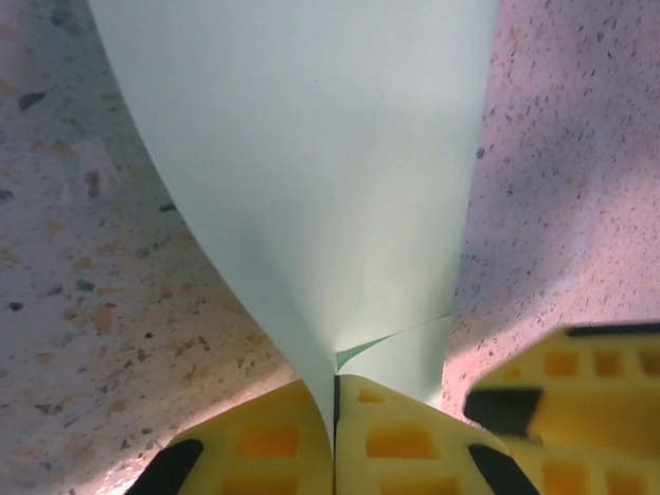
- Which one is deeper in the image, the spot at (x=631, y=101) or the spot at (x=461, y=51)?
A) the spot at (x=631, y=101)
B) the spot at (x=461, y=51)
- A
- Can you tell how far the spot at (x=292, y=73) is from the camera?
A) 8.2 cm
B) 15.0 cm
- A
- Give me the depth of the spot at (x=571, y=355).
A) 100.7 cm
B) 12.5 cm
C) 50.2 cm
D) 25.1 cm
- B
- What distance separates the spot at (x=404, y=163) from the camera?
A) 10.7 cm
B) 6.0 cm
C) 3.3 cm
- A
